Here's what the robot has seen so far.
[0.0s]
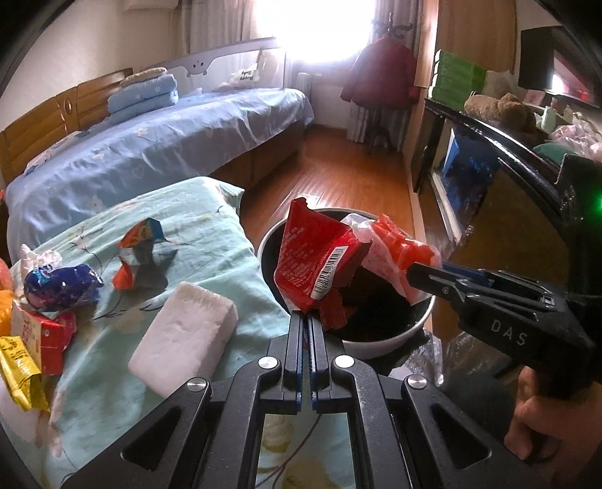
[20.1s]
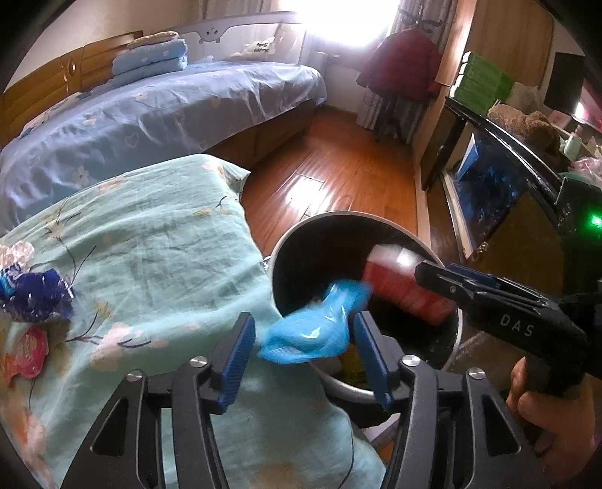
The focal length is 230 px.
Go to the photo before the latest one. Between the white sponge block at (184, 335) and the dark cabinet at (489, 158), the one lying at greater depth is the dark cabinet.
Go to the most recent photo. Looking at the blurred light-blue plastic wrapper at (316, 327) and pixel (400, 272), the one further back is pixel (400, 272).
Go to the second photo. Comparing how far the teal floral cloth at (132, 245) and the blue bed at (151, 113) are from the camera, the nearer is the teal floral cloth.
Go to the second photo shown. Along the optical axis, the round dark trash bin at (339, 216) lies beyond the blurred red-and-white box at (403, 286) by 7 cm.
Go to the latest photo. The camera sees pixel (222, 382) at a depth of 7 cm.
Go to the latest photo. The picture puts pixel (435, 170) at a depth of 92 cm.
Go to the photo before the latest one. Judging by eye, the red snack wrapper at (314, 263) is 12 cm from the camera.
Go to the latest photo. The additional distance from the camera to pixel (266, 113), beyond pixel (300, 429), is 73 cm.
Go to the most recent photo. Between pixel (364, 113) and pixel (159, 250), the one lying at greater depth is pixel (364, 113).
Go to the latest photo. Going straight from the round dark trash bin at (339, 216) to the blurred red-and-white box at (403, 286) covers 11 cm.
